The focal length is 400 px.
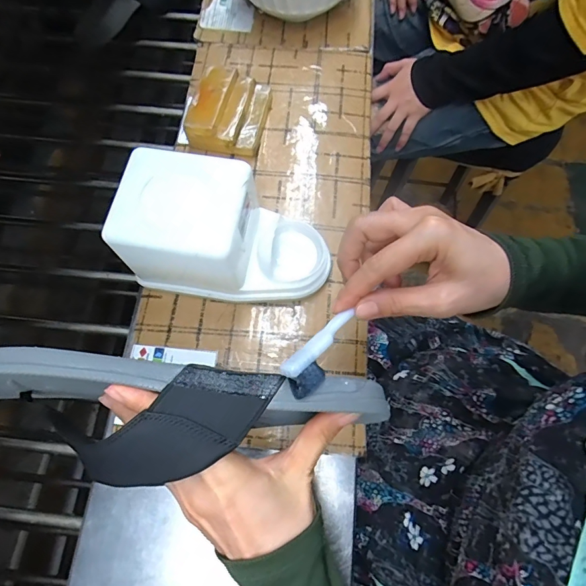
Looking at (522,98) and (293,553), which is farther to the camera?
(522,98)

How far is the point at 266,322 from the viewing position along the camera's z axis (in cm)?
39.8

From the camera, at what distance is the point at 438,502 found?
0.336 m

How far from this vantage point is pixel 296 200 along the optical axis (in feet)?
1.477

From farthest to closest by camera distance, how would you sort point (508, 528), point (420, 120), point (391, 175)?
point (391, 175)
point (420, 120)
point (508, 528)

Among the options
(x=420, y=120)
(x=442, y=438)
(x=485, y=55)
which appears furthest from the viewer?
(x=420, y=120)

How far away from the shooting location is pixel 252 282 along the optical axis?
387 mm

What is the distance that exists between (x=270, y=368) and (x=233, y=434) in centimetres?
16.8

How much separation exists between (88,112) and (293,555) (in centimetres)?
114.5

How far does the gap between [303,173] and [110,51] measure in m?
0.408

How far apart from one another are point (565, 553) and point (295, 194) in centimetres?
37.6

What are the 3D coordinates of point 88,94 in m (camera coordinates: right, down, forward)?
(-0.510, -0.493, 0.986)

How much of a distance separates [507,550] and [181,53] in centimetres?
71.5

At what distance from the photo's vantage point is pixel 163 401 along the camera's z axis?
212mm

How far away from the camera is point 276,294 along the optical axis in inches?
15.39

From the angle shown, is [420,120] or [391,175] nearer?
[420,120]

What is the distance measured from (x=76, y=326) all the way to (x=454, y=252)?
40.7 cm

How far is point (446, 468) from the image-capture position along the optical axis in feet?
1.126

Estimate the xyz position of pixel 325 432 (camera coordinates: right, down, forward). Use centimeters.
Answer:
(2.0, 8.5, 24.2)

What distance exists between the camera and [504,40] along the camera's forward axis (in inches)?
20.71

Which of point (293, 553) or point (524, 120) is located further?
point (524, 120)

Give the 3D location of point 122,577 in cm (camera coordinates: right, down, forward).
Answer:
(-14.2, 23.6, 33.0)

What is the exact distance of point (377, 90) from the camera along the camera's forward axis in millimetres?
630
